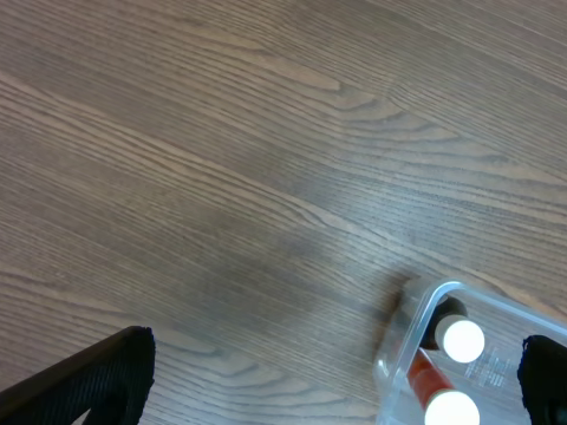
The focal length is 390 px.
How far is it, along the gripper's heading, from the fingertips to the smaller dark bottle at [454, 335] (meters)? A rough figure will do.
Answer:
0.13 m
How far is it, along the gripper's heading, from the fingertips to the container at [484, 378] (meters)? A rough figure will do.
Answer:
0.20 m
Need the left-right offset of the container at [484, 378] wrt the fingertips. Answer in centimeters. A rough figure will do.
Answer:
15 cm right
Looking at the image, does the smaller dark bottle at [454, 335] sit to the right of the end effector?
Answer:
yes
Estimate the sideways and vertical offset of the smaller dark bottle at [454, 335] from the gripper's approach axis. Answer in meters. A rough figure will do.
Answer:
0.08 m right, then 0.12 m down
